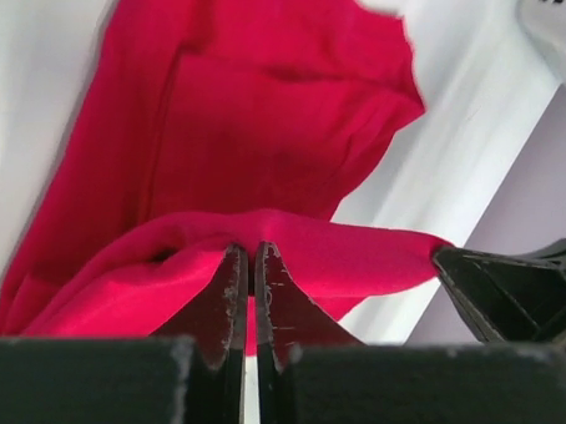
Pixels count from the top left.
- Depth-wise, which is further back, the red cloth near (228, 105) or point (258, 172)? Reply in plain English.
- Ranking the red cloth near (228, 105) and point (258, 172) by depth, the farther comes out as point (258, 172).
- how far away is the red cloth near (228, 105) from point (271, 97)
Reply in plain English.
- The distance of point (271, 97) from the red cloth near (228, 105) is about 3 cm.
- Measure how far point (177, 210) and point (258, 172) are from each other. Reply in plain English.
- A string stretched from point (177, 210) to point (258, 172) would measure 6 cm.
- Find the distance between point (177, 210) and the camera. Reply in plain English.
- Seen from the camera, point (177, 210) lies at a depth of 26 cm.
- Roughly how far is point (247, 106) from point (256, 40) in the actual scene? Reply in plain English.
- Between point (247, 106) and point (256, 40), the distance is 3 cm.
